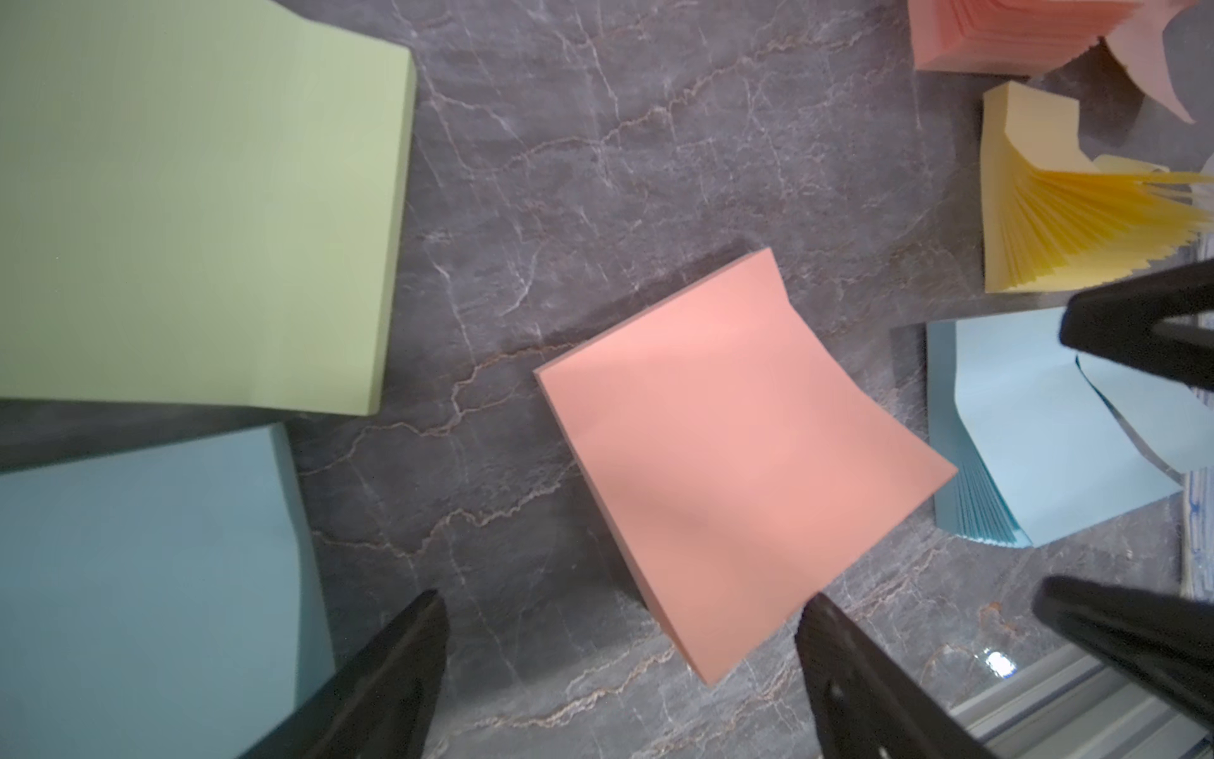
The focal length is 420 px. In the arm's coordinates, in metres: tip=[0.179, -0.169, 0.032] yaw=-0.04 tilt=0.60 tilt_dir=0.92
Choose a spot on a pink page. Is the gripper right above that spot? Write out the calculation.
Pink page: pixel (752, 470)
Going straight down, the gripper lands at: (585, 572)
Error right in the image ≈ 0.037 m
Error up in the image ≈ 0.027 m
Image right, in the arm's axes = (cos(yaw), sin(yaw)) = (cos(-0.04), sin(-0.04)) = (0.999, -0.040)
Image up, in the arm's axes = (-sin(yaw), cos(yaw)) = (0.040, 0.999)
Move = error right × image right + error up × image up = 0.037 × (0.999, -0.040) + 0.027 × (0.040, 0.999) = (0.038, 0.025) m
Goal = tip + move = (0.179, -0.169) + (0.038, 0.025) = (0.217, -0.144) m
Distance to move = √(0.038² + 0.025²) = 0.045 m
Lined up (within 0.02 m)? 0.045 ≥ 0.02, so no
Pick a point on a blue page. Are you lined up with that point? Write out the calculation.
Blue page: pixel (1072, 475)
Going straight down, the gripper lands at: (585, 572)
Error right in the image ≈ 0.172 m
Error up in the image ≈ 0.017 m
Image right, in the arm's axes = (cos(yaw), sin(yaw)) = (cos(-0.04), sin(-0.04)) = (0.999, -0.040)
Image up, in the arm's axes = (-sin(yaw), cos(yaw)) = (0.040, 0.999)
Move = error right × image right + error up × image up = 0.172 × (0.999, -0.040) + 0.017 × (0.040, 0.999) = (0.173, 0.010) m
Goal = tip + move = (0.179, -0.169) + (0.173, 0.010) = (0.352, -0.159) m
Distance to move = √(0.173² + 0.010²) = 0.173 m
Lined up (within 0.02 m)? 0.173 ≥ 0.02, so no
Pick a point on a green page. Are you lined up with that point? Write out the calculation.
Green page: pixel (204, 130)
Going straight down, the gripper lands at: (585, 572)
Error right in the image ≈ -0.078 m
Error up in the image ≈ 0.093 m
Image right, in the arm's axes = (cos(yaw), sin(yaw)) = (cos(-0.04), sin(-0.04)) = (0.999, -0.040)
Image up, in the arm's axes = (-sin(yaw), cos(yaw)) = (0.040, 0.999)
Move = error right × image right + error up × image up = -0.078 × (0.999, -0.040) + 0.093 × (0.040, 0.999) = (-0.074, 0.096) m
Goal = tip + move = (0.179, -0.169) + (-0.074, 0.096) = (0.105, -0.073) m
Distance to move = √((-0.074)² + 0.096²) = 0.121 m
Lined up (within 0.02 m)? 0.121 ≥ 0.02, so no
